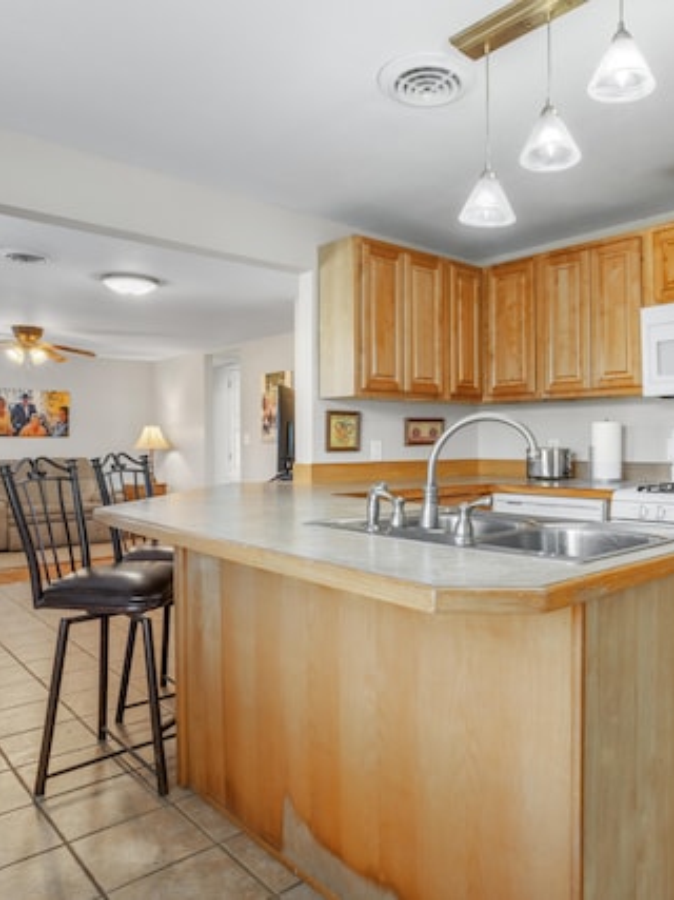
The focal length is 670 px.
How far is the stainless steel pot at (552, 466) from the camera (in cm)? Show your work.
Endpoints: (525, 463), (573, 463)
True span ≈ 27.2 cm
Span in the image = 573 − 525 = 48 px
Distance from the camera = focal length × true span ÷ span in the image = 670 × 27.2 ÷ 48 = 379.7 cm
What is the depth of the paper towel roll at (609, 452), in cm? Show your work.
Endpoints: (607, 420), (607, 484)
True span ≈ 35.1 cm
Span in the image = 484 − 420 = 64 px
Distance from the camera = focal length × true span ÷ span in the image = 670 × 35.1 ÷ 64 = 367.5 cm
